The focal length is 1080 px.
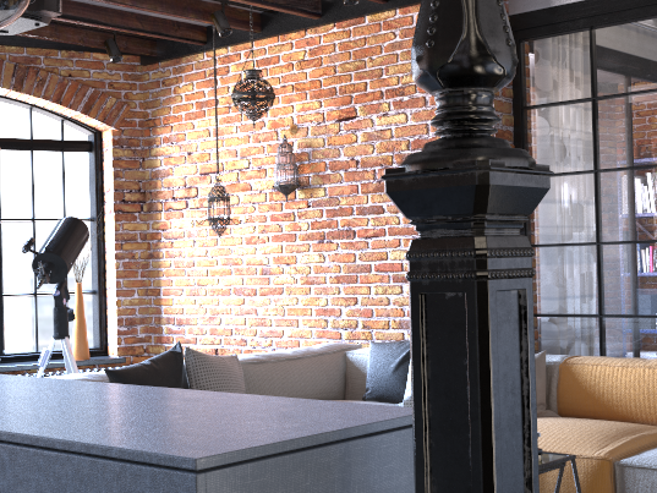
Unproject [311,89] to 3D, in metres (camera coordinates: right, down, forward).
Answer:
(-0.10, -0.96, 6.66)

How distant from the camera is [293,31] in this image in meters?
6.70

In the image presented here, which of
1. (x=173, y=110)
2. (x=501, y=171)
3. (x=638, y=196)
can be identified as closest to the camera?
(x=501, y=171)

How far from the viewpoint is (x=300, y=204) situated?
22.1ft

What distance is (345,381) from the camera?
602cm

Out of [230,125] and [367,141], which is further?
[230,125]

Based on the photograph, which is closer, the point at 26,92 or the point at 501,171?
the point at 501,171

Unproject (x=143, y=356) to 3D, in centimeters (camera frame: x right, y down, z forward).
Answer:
(-130, 78, 770)

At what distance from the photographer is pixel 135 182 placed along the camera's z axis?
7699 millimetres

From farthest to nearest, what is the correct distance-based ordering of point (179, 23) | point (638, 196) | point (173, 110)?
point (173, 110), point (179, 23), point (638, 196)

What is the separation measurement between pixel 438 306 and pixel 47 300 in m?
43.9

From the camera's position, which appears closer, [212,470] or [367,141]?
[212,470]

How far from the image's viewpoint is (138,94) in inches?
304

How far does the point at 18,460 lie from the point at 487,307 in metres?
0.89

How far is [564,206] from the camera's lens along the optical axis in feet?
18.8

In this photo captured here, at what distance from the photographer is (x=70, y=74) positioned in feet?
24.6

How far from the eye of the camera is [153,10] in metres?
6.24

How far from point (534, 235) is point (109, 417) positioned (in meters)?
4.06

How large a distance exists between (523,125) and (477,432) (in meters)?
4.44

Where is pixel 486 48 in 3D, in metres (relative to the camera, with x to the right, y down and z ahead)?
(0.24, -0.30, 1.64)

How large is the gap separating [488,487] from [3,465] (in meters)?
0.90

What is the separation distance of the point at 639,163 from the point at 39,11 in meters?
2.96

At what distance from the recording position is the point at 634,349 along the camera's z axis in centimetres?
545
